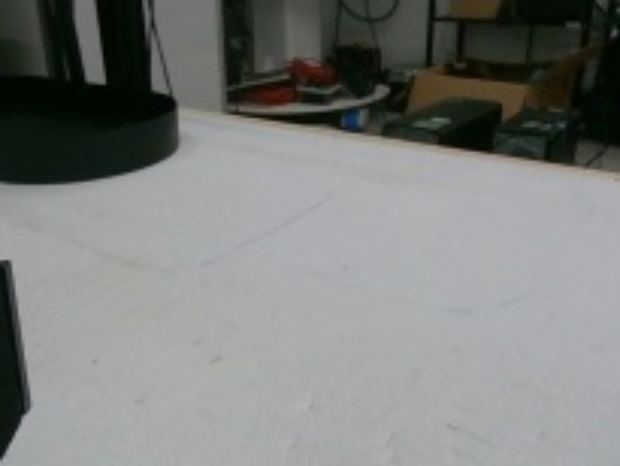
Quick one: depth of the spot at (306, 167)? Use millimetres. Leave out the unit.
437
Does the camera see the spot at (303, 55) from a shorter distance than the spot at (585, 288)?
Nope.
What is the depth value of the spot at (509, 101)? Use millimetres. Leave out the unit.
2442
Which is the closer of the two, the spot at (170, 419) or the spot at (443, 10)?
spot at (170, 419)
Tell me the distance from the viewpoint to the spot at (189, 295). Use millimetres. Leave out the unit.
280
